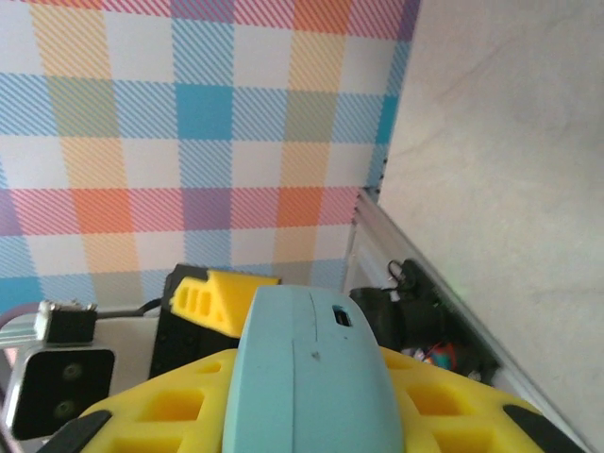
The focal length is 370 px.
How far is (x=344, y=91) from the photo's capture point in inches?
24.47

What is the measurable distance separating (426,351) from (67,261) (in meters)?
0.622

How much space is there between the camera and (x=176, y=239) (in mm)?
694

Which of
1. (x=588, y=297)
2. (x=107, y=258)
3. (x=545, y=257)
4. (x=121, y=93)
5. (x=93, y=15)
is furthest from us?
(x=107, y=258)

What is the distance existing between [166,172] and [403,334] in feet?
1.479

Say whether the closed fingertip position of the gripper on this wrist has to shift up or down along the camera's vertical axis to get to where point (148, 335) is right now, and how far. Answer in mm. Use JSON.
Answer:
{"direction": "down", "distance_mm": 30}

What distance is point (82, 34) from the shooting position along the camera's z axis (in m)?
0.498

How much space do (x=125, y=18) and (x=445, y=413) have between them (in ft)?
1.959

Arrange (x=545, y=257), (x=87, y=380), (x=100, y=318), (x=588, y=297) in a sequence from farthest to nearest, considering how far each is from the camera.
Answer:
(x=545, y=257)
(x=588, y=297)
(x=100, y=318)
(x=87, y=380)

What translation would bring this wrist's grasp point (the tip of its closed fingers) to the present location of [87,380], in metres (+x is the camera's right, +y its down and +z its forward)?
(-0.108, 0.043, 0.094)

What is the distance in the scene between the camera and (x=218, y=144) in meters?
0.619

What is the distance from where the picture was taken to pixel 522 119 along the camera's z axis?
0.354m

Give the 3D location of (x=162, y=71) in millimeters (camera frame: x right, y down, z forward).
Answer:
(-199, -231, 543)

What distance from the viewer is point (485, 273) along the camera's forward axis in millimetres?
408

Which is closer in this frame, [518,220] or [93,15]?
[518,220]

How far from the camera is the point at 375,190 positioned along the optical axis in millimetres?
718

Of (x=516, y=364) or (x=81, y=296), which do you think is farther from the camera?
(x=81, y=296)

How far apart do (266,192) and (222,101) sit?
0.178 metres

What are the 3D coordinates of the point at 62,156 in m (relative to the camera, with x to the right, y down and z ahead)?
(-0.366, -0.112, 0.573)

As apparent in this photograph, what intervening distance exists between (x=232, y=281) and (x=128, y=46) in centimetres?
49.2

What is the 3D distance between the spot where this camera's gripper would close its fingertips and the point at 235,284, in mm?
82

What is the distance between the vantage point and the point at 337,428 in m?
0.053

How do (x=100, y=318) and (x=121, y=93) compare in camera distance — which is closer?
(x=100, y=318)

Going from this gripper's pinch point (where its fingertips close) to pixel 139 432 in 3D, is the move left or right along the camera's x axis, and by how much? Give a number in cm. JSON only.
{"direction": "left", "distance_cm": 2.6}

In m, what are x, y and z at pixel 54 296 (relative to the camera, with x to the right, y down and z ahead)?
(-0.463, 0.131, 0.699)

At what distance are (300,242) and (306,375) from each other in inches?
27.61

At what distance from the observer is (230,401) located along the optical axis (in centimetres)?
6.1
